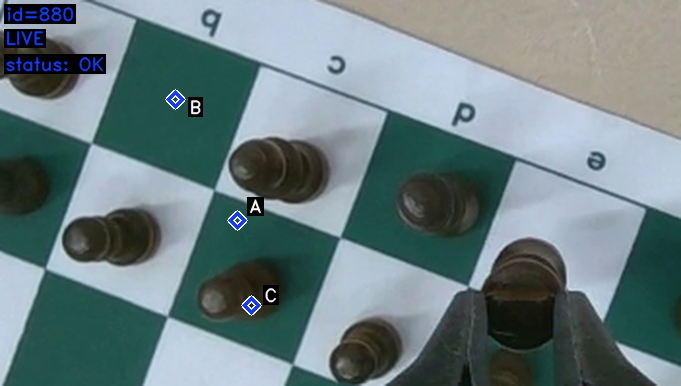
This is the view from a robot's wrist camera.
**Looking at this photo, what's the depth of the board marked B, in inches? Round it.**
10

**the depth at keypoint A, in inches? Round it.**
9

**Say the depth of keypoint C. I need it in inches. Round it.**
9

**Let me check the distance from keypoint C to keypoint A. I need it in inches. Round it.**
1

